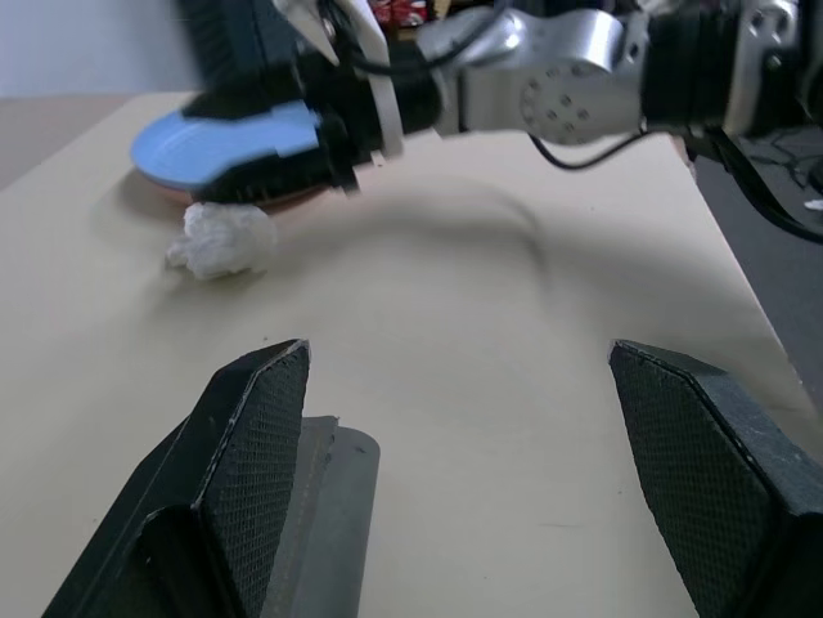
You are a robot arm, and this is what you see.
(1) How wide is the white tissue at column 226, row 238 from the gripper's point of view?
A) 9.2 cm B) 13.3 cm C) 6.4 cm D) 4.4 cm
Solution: D) 4.4 cm
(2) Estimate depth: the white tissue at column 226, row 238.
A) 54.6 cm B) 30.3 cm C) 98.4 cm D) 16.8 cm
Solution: B) 30.3 cm
